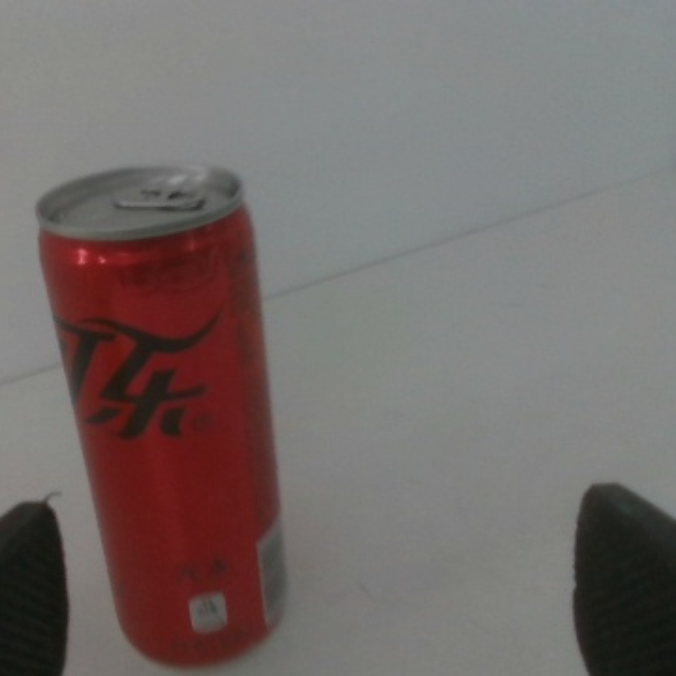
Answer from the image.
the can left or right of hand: left
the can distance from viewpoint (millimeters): 216
